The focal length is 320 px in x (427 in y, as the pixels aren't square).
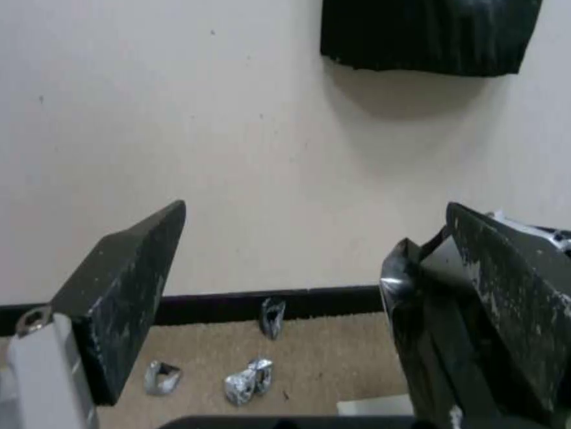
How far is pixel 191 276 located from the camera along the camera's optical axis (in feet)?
2.07

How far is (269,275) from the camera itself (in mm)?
644

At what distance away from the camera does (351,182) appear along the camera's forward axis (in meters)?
0.58

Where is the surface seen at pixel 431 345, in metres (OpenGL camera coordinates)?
(0.137, -0.092, -0.294)

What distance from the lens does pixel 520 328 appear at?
0.09m

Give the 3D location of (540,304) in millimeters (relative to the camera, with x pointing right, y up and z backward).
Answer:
(65, -17, -79)

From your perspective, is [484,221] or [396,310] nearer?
[484,221]

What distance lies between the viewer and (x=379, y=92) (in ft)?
1.70

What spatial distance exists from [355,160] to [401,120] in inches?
3.62

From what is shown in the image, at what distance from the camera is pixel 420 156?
22.22 inches

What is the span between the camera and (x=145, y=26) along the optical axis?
45.8 cm

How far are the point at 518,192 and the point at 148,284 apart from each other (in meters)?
0.71

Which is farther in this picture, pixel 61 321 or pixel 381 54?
pixel 381 54

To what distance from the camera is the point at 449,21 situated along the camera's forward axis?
41.9 cm

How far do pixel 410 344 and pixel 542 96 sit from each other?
0.45 metres

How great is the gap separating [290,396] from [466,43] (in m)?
0.50

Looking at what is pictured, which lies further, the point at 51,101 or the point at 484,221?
the point at 51,101

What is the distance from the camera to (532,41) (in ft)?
1.63

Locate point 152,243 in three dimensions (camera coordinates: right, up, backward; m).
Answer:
(-0.041, -0.007, -0.097)

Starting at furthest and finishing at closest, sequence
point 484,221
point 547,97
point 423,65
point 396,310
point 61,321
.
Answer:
point 547,97 → point 423,65 → point 396,310 → point 484,221 → point 61,321

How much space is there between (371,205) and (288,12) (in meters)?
0.30

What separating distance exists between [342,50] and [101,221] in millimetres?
469

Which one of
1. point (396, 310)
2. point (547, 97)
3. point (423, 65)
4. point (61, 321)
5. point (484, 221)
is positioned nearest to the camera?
point (61, 321)
